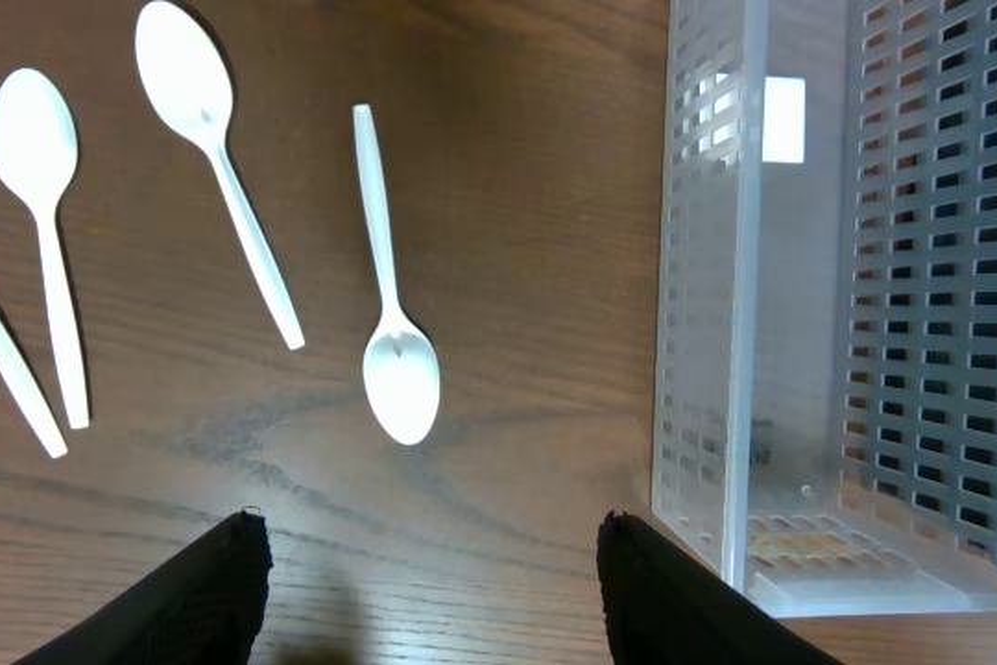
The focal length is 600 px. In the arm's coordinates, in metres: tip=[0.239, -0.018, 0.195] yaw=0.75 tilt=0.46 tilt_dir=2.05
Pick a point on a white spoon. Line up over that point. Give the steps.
White spoon: pixel (399, 366)
Spot straight below the gripper: (369, 394)
Offset right in the picture ≈ 0.014 m
Offset up in the picture ≈ 0.014 m
Picture right, in the arm's axes = (cos(yaw), sin(yaw)) = (cos(0.75), sin(0.75)) = (0.732, 0.682)
Picture up, in the arm's axes = (-sin(yaw), cos(yaw)) = (-0.682, 0.732)
Move = offset right × picture right + offset up × picture up = 0.014 × (0.732, 0.682) + 0.014 × (-0.682, 0.732) = (0.001, 0.020) m
Goal = tip + move = (0.239, -0.018) + (0.001, 0.020) = (0.240, 0.002) m
Distance to move = √(0.001² + 0.020²) = 0.02002 m
Lined up before moving (within 0.02 m)? 0.02002 ≥ 0.02, so no
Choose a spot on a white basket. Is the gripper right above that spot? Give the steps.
White basket: pixel (835, 435)
Spot straight below the gripper: (369, 394)
Offset right in the picture ≈ 0.252 m
Offset up in the picture ≈ -0.022 m
Picture right, in the arm's axes = (cos(yaw), sin(yaw)) = (cos(0.75), sin(0.75)) = (0.732, 0.682)
Picture up, in the arm's axes = (-sin(yaw), cos(yaw)) = (-0.682, 0.732)
Move = offset right × picture right + offset up × picture up = 0.252 × (0.732, 0.682) + (-0.022) × (-0.682, 0.732) = (0.199, 0.156) m
Goal = tip + move = (0.239, -0.018) + (0.199, 0.156) = (0.438, 0.138) m
Distance to move = √(0.199² + 0.156²) = 0.253 m
Lined up (within 0.02 m)? 0.253 ≥ 0.02, so no
